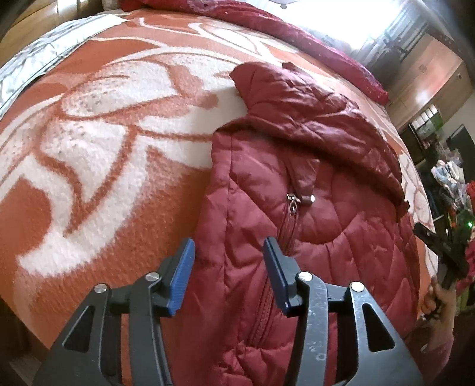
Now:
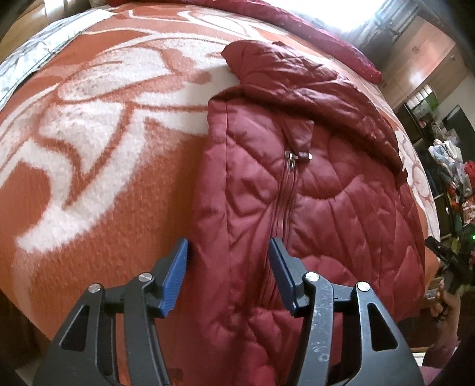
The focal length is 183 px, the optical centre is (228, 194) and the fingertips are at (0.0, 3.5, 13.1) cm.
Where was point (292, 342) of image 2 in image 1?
[277, 375]
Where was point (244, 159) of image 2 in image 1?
[245, 206]
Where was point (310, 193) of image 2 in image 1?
[309, 238]
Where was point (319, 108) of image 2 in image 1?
[326, 145]
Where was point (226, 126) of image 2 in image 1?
[230, 167]
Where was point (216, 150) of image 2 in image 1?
[218, 194]
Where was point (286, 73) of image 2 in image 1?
[296, 104]
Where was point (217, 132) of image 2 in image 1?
[220, 173]
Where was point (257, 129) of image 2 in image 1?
[261, 169]
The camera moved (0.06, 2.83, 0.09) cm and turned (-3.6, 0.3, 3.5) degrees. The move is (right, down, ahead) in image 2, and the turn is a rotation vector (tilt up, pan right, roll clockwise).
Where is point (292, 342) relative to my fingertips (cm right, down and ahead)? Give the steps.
In image 1: (277, 375)
Lens distortion: too large to triangulate
Depth by eye ≈ 9.5 cm
Right of the camera ≈ 4.7 cm
Down from the camera ≈ 10.7 cm
Offset = (right, down, depth) - fingertips = (4.7, 10.7, 9.5) - (0.0, 3.5, 13.1) = (4.7, 7.2, -3.6) cm
Between the fingers? no
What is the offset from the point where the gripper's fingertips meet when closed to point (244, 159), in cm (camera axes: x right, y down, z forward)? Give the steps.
In image 1: (245, 206)
Lens distortion: small
Without the rotation = (245, 206) rotated by (3.6, -0.3, -3.5) degrees = (244, 193)
Disparity in y = 193 - 159 = 34 px
Pixels from centre = 193 - 194 = -1 px
Depth = (focal length · move down - pixels from centre · move ahead) / disparity = (183 · 2.83 - (-1) · 0.09) / 34 = (517.89 - (-0.09)) / 34 = 517.98 / 34 = 15.2 cm
Right of the camera = (x - centre x) · depth / focal length = (244 - 228) · 15.2 / 183 = 1.3 cm
Down from the camera = (y - centre y) · depth / focal length = (159 - 194) · 15.2 / 183 = -2.9 cm
Offset = (right, down, depth) - fingertips = (1.3, -2.9, 15.2) - (0.0, 3.5, 13.1) = (1.3, -6.4, 2.1) cm
Between the fingers? no
